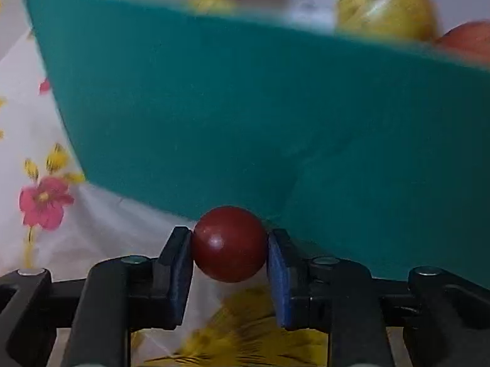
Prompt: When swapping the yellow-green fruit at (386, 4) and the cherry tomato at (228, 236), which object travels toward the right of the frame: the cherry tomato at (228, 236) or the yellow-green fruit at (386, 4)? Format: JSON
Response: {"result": "the cherry tomato"}

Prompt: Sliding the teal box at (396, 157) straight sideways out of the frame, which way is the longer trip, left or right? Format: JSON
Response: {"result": "left"}

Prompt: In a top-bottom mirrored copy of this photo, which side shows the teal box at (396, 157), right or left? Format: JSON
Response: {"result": "right"}

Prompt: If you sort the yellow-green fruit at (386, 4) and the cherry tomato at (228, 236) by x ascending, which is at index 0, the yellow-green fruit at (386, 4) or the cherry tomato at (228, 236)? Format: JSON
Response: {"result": "the cherry tomato"}

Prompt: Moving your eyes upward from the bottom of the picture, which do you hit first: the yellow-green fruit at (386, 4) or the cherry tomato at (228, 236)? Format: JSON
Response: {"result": "the cherry tomato"}

